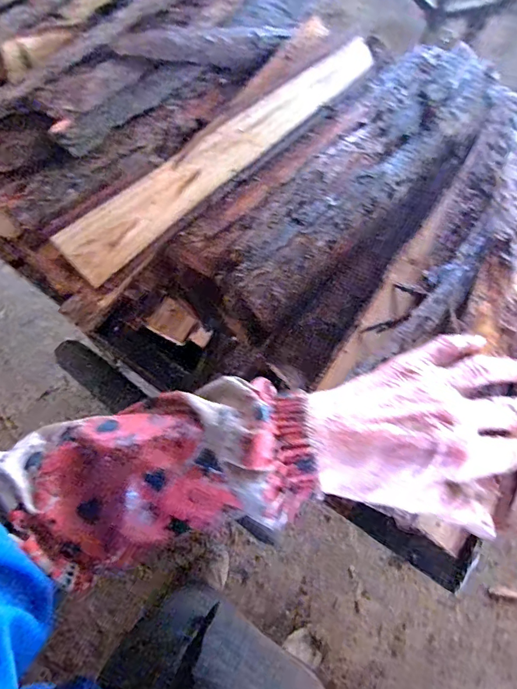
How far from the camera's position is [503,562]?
125.1 centimetres

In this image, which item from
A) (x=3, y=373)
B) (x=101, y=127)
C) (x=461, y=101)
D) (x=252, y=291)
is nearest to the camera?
(x=252, y=291)

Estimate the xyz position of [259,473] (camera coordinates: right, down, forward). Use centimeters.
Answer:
(0.0, 7.1, 23.2)

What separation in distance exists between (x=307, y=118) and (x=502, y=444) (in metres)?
0.457

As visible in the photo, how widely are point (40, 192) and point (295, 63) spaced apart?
0.351 metres

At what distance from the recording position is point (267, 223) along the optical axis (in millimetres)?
453

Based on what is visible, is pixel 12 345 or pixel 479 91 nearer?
pixel 479 91

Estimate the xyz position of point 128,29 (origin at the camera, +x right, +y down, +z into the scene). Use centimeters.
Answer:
(-15.6, -37.8, 51.1)

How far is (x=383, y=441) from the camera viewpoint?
243mm

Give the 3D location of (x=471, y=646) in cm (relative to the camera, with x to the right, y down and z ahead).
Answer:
(59.1, 83.8, 118.2)

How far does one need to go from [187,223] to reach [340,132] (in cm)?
23.3

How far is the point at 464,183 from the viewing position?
500 millimetres

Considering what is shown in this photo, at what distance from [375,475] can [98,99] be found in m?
0.489

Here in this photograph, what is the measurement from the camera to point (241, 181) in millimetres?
512

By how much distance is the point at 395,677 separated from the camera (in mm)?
1165

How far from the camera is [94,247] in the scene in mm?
439

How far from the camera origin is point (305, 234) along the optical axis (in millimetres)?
448

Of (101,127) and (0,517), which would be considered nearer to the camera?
(0,517)

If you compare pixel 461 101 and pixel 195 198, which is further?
pixel 461 101

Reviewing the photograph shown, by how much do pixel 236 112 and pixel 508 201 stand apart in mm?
313

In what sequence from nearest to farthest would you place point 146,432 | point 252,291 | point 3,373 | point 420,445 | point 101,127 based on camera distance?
point 420,445, point 146,432, point 252,291, point 101,127, point 3,373

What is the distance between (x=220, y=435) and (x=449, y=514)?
0.510 feet

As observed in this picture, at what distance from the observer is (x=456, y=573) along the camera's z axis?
1.520 feet
